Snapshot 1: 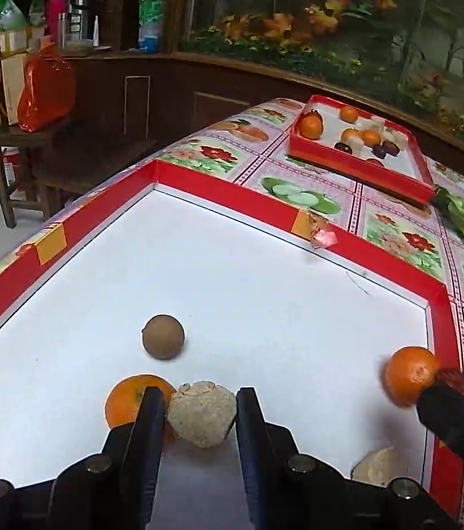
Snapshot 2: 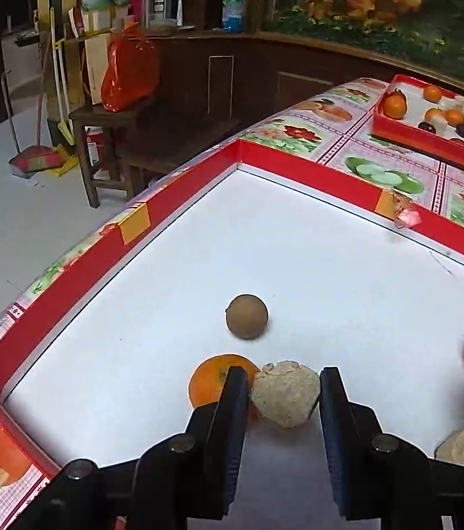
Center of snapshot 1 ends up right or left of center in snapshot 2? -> Right
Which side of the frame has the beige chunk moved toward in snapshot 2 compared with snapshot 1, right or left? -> Right
